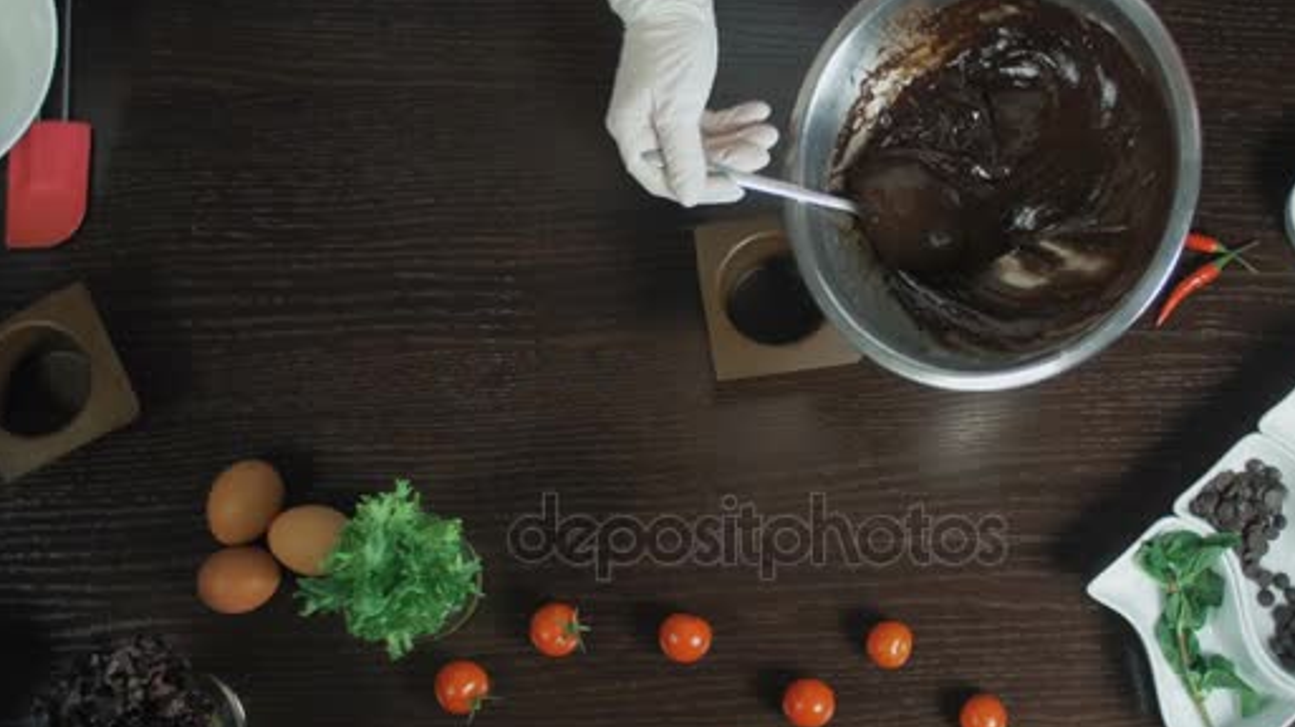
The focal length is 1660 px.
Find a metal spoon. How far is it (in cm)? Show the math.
Location: (786, 190)
Edges: (710, 167), (857, 210)
Apparent span = √((857 − 710)² + (210 − 167)²) = 153 px
Real span ≈ 8.8 cm
Depth = focal length × real span ÷ apparent span = 1660 × 8.8 ÷ 153 = 95.5 cm
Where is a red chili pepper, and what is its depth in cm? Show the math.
Location: (1197, 281)
Edges: (1157, 316), (1255, 243)
Apparent span = √((1255 − 1157)² + (316 − 243)²) = 122 px
Real span ≈ 7.9 cm
Depth = focal length × real span ÷ apparent span = 1660 × 7.9 ÷ 122 = 107.5 cm
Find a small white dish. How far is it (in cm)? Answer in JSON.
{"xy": [1215, 639], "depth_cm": 104.2}
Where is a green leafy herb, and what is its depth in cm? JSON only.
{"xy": [1192, 614], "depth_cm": 101.5}
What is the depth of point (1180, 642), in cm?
101.3
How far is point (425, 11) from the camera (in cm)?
111.5
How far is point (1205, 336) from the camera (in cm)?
107.6
